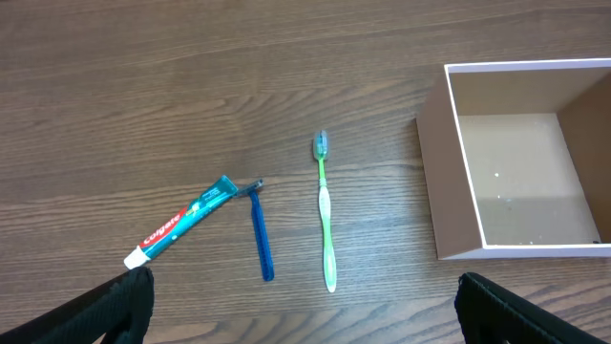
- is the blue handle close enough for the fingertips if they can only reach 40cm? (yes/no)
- Yes
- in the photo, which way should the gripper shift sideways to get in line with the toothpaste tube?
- Left
